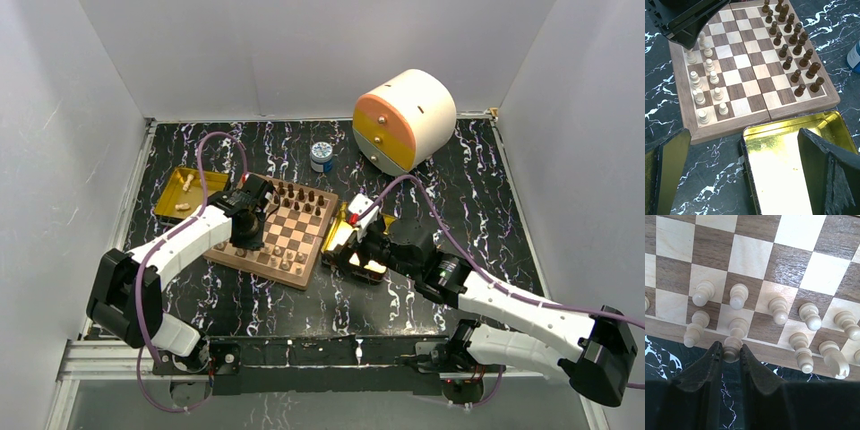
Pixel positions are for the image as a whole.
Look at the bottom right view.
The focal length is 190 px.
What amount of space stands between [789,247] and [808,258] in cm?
1.7

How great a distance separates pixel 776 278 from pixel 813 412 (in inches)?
5.54

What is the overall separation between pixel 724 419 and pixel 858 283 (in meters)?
0.255

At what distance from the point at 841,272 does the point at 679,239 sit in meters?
0.130

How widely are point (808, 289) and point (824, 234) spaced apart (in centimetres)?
4.2

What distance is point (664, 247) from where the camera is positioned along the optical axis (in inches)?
5.92

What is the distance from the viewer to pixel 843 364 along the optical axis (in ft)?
0.527

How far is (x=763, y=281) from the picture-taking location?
16.3 centimetres

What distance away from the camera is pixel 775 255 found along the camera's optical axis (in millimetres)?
153

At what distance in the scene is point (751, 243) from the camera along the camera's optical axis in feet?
0.490

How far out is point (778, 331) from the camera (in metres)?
0.187

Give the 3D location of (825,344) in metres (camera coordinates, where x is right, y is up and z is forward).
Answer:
(0.067, -0.021, 0.187)

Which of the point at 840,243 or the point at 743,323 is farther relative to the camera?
the point at 743,323

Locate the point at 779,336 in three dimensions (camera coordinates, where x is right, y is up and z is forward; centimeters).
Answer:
(2.5, -1.4, 18.9)

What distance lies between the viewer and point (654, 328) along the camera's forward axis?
188 mm

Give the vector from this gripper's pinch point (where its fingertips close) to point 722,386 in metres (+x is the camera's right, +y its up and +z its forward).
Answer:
(-0.023, -0.067, 0.109)

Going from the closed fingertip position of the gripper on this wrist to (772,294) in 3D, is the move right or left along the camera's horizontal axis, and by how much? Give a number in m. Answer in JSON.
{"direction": "right", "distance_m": 0.034}

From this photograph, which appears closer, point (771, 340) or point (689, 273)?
point (689, 273)

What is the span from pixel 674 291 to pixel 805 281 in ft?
0.369

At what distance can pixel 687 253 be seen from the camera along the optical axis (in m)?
0.153

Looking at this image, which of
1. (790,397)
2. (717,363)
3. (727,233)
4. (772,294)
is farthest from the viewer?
(772,294)

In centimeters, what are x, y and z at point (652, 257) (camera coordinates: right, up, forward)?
(-8.4, 5.4, 15.4)

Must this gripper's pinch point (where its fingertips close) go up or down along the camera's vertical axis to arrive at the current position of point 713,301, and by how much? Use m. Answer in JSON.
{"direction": "up", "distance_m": 0.038}

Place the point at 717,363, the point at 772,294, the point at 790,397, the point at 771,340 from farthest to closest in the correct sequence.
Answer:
the point at 771,340, the point at 772,294, the point at 717,363, the point at 790,397

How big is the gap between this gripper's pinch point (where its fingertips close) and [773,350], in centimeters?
6.3

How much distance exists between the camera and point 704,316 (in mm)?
173

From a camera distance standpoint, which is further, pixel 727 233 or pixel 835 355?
pixel 835 355
